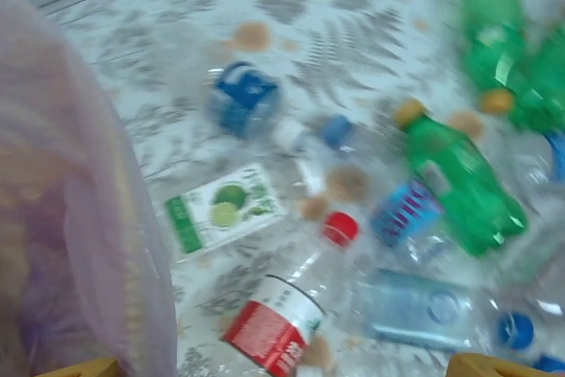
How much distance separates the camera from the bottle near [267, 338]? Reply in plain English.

31.4 centimetres from the camera.

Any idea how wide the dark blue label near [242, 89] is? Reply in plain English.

I'd put it at 5.7 centimetres.

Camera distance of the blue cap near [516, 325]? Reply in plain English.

35.9 centimetres or so.

